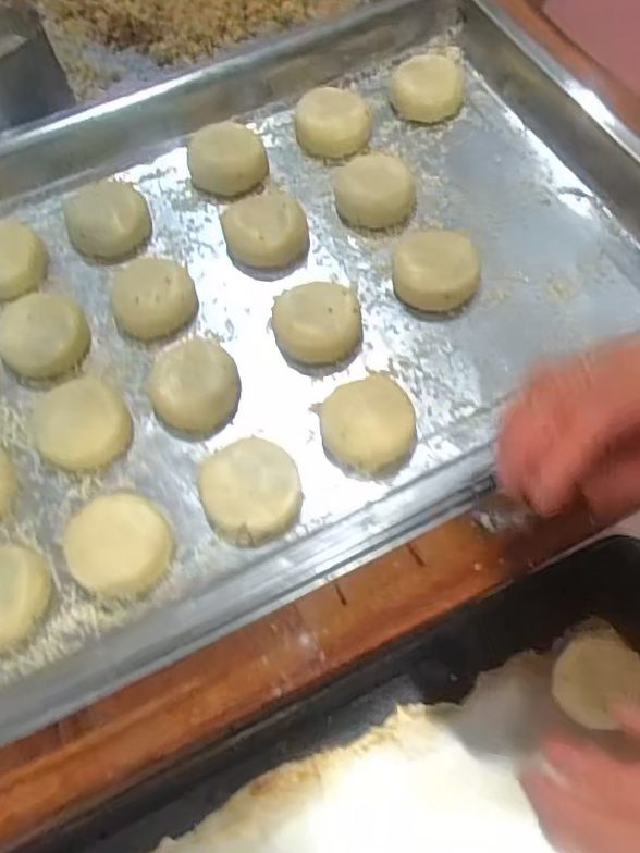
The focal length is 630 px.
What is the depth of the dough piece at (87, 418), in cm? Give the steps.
Opposite edges: (29, 424), (132, 424)
Physical span ~ 6.7 cm
Span in pixels = 132 - 29 = 103 px
Depth = focal length * physical span / span in pixels = 630 * 6.7 / 103 = 41.0 cm
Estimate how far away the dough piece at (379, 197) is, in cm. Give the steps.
Opposite edges: (333, 191), (415, 191)
Physical span ~ 6.2 cm
Span in pixels = 415 - 333 = 82 px
Depth = focal length * physical span / span in pixels = 630 * 6.2 / 82 = 47.6 cm
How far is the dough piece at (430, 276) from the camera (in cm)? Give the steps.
Opposite edges: (391, 271), (480, 271)
Physical span ~ 6.3 cm
Span in pixels = 480 - 391 = 89 px
Depth = focal length * physical span / span in pixels = 630 * 6.3 / 89 = 44.6 cm
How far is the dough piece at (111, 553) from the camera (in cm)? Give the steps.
Opposite edges: (62, 546), (174, 546)
Physical span ~ 6.6 cm
Span in pixels = 174 - 62 = 112 px
Depth = focal length * physical span / span in pixels = 630 * 6.6 / 112 = 37.1 cm
